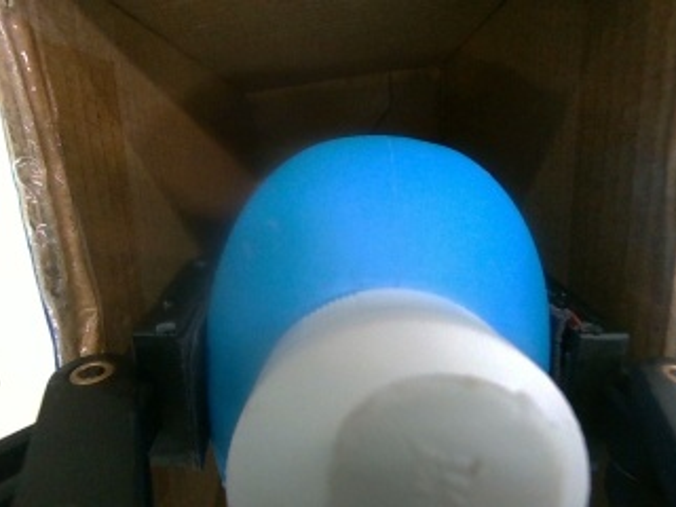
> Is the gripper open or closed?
It's open, with its jaws on either side of the bottle.
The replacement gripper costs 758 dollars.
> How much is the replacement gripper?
758 dollars
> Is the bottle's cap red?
No, it's white.
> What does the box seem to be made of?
Brown cardboard
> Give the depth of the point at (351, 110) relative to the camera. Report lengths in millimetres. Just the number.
223
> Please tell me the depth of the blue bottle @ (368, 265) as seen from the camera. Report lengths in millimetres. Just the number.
67
